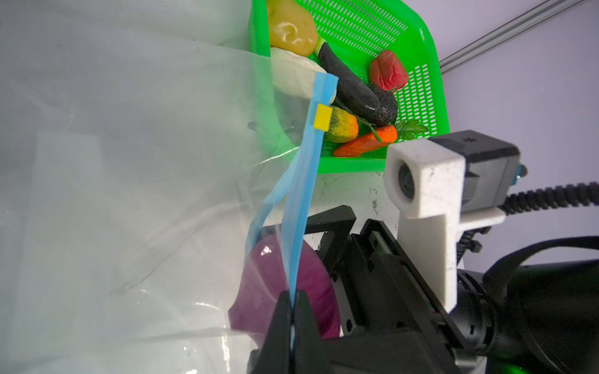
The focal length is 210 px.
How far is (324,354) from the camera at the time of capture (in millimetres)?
62

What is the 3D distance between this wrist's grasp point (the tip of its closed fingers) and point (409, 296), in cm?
7.0

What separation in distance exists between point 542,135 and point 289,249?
2.377ft

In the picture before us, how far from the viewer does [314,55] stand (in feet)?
1.139

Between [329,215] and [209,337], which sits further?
[209,337]

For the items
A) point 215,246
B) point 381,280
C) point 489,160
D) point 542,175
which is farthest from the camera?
point 542,175

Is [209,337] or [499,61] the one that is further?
[499,61]

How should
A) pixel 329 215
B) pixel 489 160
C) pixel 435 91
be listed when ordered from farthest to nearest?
1. pixel 435 91
2. pixel 329 215
3. pixel 489 160

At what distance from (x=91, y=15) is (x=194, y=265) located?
0.254 m

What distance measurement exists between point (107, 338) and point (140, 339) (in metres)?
0.026

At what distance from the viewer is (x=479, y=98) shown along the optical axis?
589mm

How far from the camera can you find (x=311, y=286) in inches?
4.69

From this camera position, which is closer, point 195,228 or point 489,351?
point 489,351

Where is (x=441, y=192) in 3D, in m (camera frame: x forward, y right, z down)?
(0.093, 0.065, 0.003)

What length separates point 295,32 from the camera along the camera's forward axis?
0.904 feet

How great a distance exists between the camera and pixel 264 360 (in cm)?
6.1

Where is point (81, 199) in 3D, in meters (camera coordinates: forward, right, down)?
(0.185, -0.187, 0.013)

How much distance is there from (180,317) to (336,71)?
0.364 metres

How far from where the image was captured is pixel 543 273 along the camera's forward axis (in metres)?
0.129

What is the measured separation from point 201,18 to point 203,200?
213 mm

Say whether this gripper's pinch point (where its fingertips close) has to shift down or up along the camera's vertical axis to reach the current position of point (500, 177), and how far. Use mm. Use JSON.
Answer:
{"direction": "up", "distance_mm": 54}

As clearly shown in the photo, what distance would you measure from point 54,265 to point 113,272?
0.040 metres

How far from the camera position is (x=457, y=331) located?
0.106 m

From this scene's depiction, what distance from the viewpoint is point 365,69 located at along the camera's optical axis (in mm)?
432

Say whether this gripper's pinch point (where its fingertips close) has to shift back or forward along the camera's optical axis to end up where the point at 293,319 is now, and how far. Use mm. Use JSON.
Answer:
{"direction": "back", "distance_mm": 17}

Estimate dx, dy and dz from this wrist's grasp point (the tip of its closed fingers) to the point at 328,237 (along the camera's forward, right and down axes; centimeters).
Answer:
(8.7, 3.0, -0.8)

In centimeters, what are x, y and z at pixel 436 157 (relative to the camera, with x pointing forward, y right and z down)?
(9.2, 6.3, -1.1)
